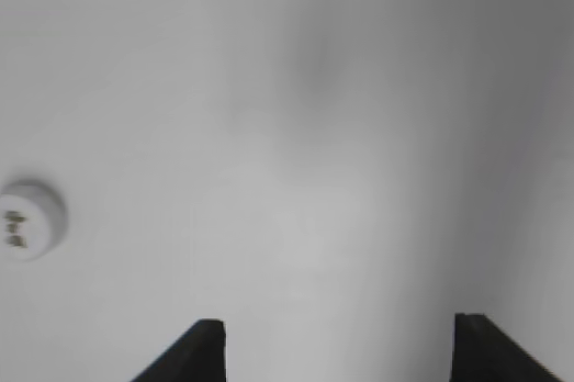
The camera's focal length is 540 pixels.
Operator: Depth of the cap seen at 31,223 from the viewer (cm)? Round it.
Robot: approx. 22 centimetres
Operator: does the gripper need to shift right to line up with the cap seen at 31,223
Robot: no
